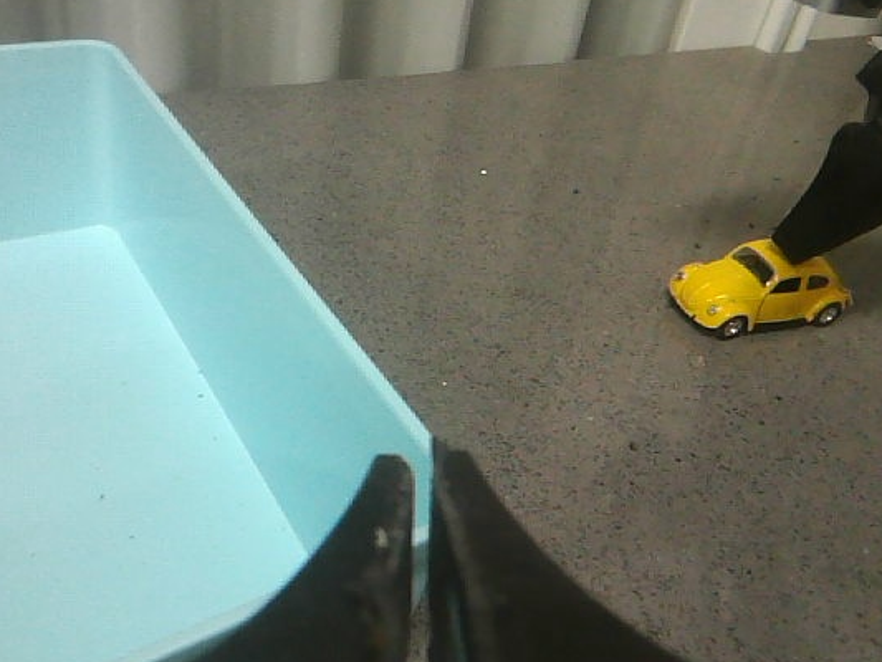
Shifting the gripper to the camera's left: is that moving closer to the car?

No

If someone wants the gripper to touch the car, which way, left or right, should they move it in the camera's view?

Right

